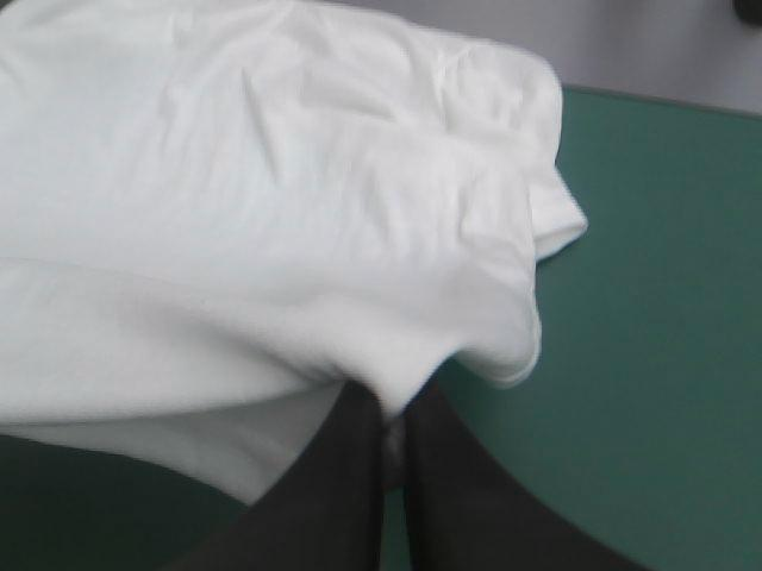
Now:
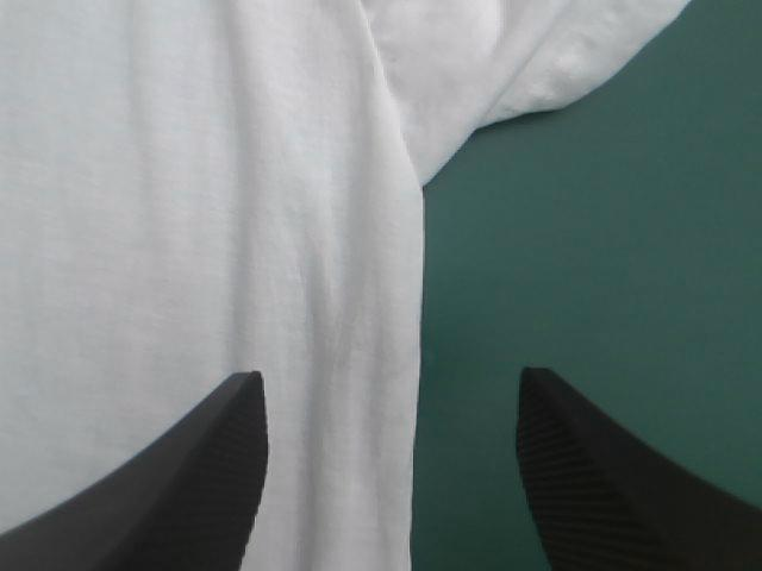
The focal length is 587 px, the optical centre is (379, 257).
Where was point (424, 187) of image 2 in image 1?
out of view
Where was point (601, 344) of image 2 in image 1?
out of view
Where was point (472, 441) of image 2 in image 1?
out of view
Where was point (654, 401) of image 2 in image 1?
out of view
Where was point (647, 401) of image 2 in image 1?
out of view
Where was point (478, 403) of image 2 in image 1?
out of view
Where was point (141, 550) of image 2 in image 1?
on the gripper
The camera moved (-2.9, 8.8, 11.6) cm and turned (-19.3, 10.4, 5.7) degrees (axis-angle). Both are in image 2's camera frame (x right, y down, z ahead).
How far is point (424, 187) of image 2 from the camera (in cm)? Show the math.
Match in image 1: out of view, so can't triangulate
Depth by eye ≈ 21.6 cm
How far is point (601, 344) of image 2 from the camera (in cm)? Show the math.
Match in image 1: out of view, so can't triangulate
Depth by eye ≈ 21.8 cm
